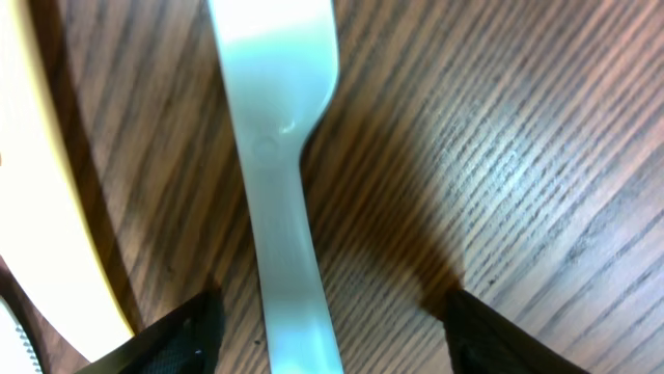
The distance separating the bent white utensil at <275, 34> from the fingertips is 7.1 centimeters.
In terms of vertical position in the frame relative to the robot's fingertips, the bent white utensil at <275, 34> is further up.
